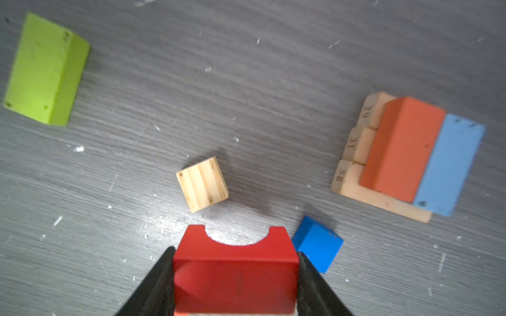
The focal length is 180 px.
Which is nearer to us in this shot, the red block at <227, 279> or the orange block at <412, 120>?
red block
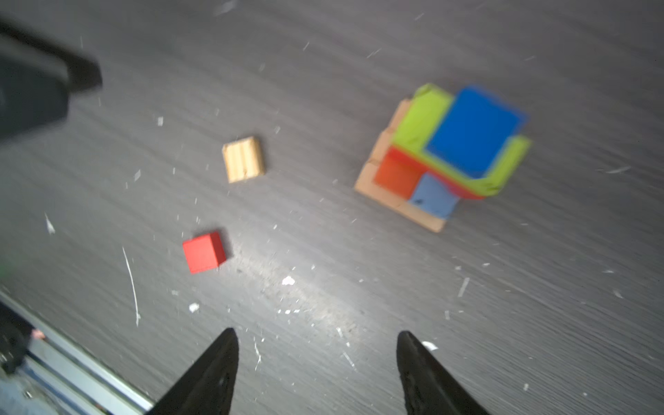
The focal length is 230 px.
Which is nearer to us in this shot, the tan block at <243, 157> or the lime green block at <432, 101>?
lime green block
